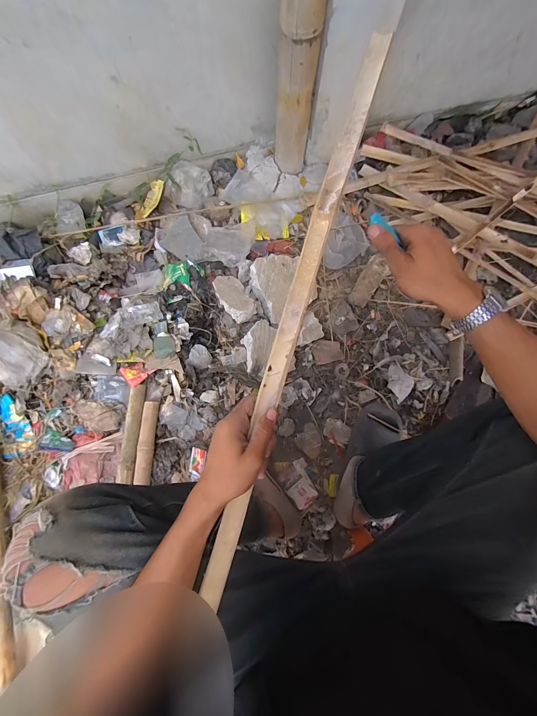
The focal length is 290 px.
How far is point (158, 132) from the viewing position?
79.1 cm

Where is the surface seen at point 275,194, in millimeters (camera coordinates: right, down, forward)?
(21, -510, 906)

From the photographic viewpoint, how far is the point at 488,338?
33.8cm

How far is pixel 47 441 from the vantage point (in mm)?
734

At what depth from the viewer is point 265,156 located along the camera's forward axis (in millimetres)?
912

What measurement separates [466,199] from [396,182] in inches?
10.56

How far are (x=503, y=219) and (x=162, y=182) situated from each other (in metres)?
1.052

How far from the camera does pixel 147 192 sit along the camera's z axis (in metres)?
0.933

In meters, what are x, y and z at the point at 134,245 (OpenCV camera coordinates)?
(-0.413, -0.348, 0.893)

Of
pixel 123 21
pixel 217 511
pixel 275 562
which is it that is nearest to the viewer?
pixel 217 511

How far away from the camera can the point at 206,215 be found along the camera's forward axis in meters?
0.925

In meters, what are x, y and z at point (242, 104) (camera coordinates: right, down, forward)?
(-0.071, -0.688, 0.788)

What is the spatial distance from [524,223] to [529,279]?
19.4 centimetres

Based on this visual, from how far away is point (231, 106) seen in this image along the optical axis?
30.90 inches

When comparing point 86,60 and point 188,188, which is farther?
point 188,188

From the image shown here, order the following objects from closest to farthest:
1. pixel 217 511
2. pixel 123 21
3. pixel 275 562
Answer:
pixel 217 511 < pixel 275 562 < pixel 123 21

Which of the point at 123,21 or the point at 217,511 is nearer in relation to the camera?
the point at 217,511

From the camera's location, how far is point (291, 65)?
64.6 centimetres

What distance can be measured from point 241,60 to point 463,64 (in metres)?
0.629

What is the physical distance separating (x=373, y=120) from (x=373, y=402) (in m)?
0.876

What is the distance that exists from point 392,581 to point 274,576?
0.167 metres

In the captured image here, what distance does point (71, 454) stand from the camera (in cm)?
74.8

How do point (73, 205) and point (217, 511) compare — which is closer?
point (217, 511)
